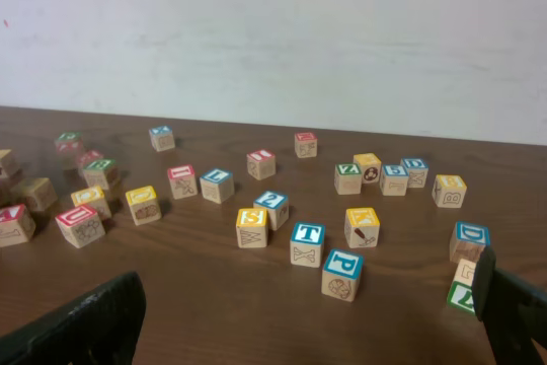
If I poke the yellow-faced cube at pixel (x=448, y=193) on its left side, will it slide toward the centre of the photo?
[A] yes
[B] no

B

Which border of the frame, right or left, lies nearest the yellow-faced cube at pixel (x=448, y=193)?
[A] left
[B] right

B

